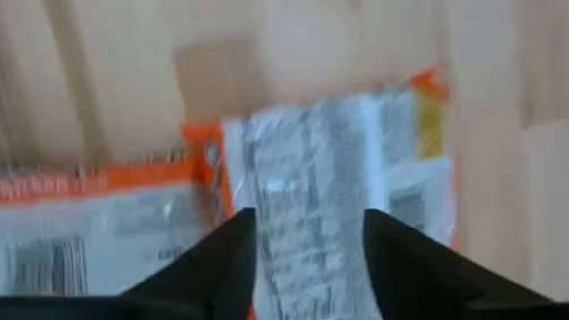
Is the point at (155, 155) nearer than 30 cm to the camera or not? Yes.
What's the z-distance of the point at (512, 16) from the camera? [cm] Roughly 18.4 cm.
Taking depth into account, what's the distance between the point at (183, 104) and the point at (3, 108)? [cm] Roughly 6.5 cm.
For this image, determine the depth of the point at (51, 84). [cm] Roughly 13.7 cm.
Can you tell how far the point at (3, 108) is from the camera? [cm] Roughly 13.4 cm.
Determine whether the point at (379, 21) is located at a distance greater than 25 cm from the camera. No.
